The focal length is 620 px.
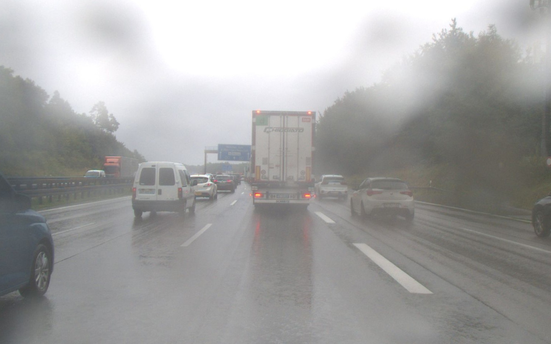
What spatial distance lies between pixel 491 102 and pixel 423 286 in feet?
183

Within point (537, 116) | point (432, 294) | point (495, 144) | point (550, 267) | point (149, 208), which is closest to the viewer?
point (432, 294)

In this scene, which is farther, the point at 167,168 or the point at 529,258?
the point at 167,168

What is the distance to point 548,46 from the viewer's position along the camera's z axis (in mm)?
58142

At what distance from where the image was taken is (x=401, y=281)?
898 cm

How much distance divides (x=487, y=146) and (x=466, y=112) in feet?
14.2

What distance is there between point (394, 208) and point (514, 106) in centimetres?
5798

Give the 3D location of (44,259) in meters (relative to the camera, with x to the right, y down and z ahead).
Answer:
(-2.82, 1.02, 7.60)

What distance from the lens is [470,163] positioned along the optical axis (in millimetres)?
58633

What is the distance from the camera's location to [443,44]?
7724 centimetres

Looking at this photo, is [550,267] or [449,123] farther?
[449,123]

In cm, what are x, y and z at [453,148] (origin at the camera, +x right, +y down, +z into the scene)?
(1670, -209, 5739)

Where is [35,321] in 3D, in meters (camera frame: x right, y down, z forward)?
(-2.76, 1.64, 7.16)

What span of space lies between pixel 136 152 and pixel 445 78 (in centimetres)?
4629

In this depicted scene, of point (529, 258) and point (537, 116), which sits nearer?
point (529, 258)

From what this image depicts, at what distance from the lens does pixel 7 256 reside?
6488 mm

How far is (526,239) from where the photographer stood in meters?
15.3

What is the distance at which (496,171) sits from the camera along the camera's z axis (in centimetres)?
5617

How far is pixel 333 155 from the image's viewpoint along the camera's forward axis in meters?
25.0

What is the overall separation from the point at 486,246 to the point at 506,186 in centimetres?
4111

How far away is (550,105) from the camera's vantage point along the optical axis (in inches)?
2616

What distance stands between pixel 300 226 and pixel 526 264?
48.9 feet

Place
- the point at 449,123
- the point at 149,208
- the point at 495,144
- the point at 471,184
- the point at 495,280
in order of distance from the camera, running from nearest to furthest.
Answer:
the point at 495,280, the point at 149,208, the point at 471,184, the point at 449,123, the point at 495,144
